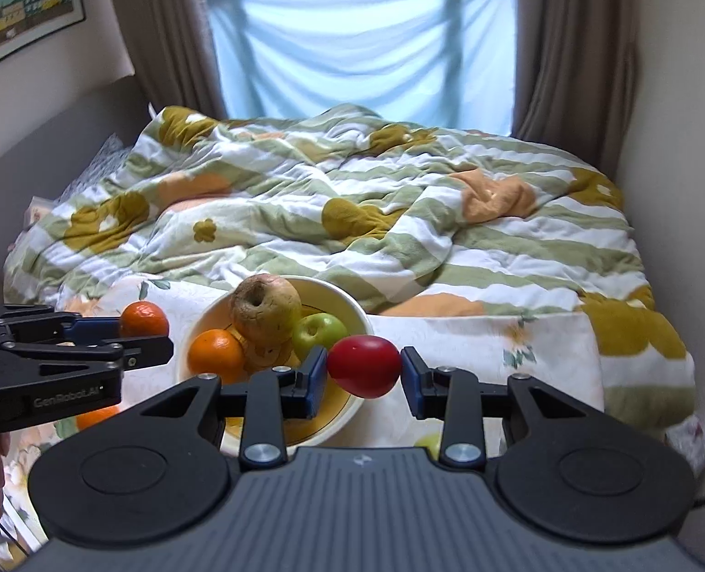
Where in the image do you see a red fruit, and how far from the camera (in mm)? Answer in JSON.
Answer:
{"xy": [365, 366], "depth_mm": 128}

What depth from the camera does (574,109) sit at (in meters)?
0.935

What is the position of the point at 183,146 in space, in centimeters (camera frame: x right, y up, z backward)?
(-55.7, 45.2, -95.8)

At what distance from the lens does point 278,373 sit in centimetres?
10.1

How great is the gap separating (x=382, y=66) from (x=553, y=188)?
868 millimetres

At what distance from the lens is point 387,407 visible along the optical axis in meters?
0.295

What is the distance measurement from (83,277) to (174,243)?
0.336 meters

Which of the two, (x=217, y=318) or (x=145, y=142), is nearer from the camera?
(x=217, y=318)

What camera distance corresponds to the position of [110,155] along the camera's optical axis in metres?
1.124

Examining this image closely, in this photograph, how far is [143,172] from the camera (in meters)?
0.974

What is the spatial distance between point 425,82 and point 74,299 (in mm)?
1459

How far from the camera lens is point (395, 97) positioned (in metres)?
1.275

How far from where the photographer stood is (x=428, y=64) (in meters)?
1.138

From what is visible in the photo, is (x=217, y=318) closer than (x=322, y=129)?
Yes

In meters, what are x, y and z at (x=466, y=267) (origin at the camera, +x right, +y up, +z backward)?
(0.230, 0.037, -0.666)

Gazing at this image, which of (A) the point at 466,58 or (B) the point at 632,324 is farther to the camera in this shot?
(A) the point at 466,58

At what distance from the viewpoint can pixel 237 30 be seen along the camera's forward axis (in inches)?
45.86

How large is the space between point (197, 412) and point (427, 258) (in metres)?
0.599
